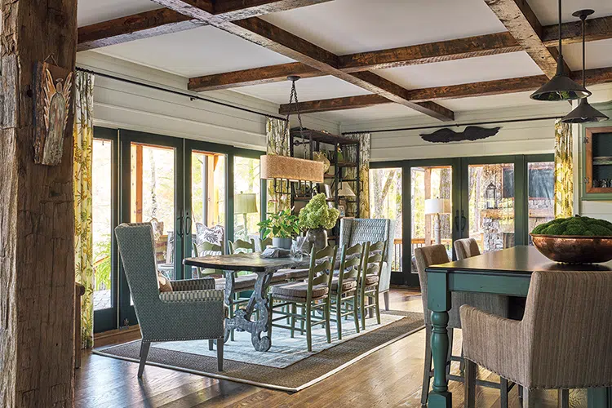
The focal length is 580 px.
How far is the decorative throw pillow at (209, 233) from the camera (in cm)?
683.2
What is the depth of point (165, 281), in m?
4.371
